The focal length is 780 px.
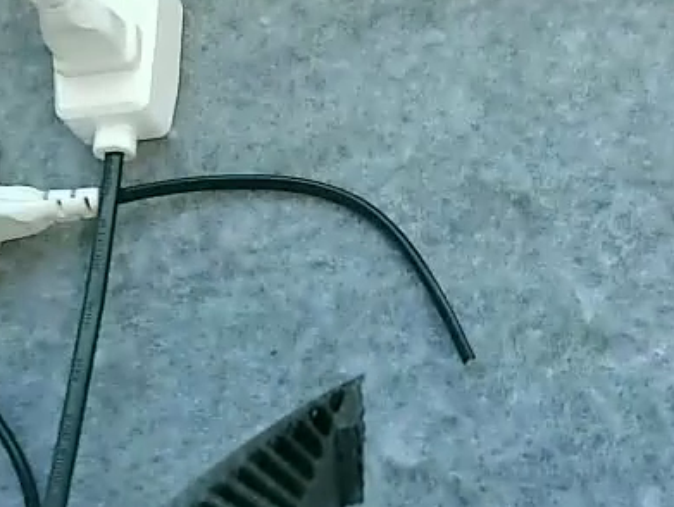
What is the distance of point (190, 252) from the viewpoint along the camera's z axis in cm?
21.6

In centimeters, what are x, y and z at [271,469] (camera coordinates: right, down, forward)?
(-0.9, 2.9, 10.6)

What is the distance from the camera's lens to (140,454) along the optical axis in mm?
203

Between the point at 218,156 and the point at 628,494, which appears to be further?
the point at 218,156

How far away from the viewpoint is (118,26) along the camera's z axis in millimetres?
225

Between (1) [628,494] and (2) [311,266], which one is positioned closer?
(1) [628,494]

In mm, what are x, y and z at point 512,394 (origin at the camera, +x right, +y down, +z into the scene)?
(43, 34, 187)

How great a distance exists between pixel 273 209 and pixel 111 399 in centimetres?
6.5

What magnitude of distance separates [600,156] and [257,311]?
98 millimetres

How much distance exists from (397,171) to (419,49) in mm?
36

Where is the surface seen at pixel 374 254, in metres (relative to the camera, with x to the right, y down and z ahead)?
(0.010, 0.000, 0.205)

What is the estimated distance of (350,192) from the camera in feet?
0.691

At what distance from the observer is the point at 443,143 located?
209mm

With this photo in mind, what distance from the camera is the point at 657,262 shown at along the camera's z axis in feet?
0.620

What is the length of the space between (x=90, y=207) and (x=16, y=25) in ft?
0.225

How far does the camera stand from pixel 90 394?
0.691 feet

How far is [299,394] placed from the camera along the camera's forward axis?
19.9 cm

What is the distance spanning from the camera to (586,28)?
21.0 centimetres

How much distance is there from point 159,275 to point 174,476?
0.176 ft

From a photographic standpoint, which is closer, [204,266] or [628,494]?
[628,494]

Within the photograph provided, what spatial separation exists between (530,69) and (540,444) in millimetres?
99
